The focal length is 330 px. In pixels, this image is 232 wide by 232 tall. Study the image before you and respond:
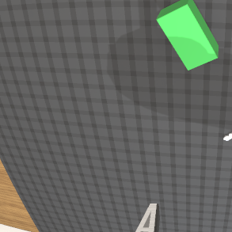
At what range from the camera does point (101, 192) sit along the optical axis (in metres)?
0.480

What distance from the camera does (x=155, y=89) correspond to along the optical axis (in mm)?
342

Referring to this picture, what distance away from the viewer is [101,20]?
31.1cm

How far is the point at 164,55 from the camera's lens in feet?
1.033

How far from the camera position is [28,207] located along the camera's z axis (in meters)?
0.572

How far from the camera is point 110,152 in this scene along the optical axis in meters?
0.420

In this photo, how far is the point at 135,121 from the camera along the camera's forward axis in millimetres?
377

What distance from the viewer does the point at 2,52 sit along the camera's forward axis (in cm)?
37.1
